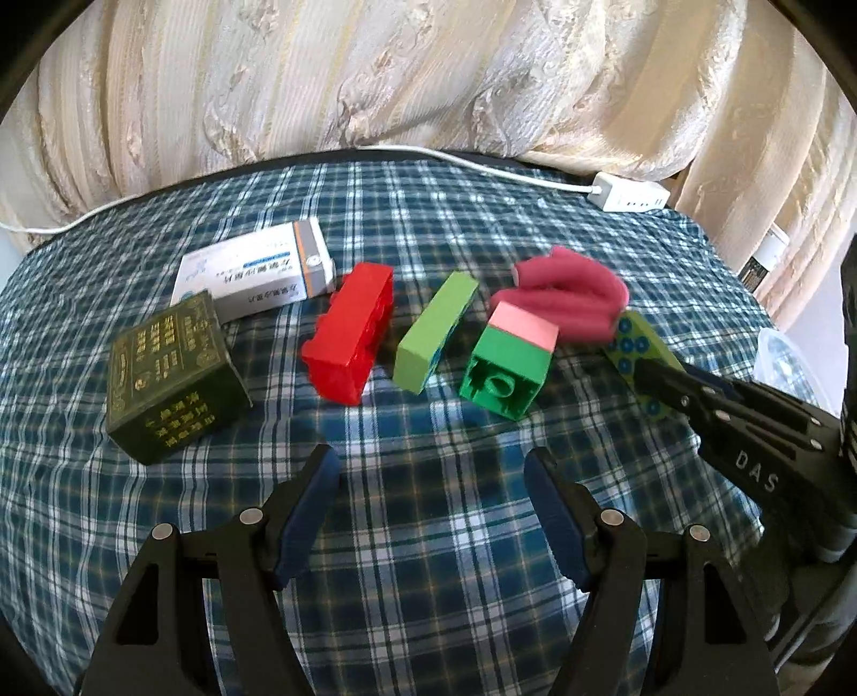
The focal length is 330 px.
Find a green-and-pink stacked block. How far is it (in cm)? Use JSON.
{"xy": [509, 364], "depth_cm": 13.0}
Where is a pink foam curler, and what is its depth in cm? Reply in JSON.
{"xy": [568, 300], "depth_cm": 16.9}
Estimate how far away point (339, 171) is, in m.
0.303
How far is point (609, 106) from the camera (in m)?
0.306
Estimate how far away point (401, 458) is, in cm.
13.3
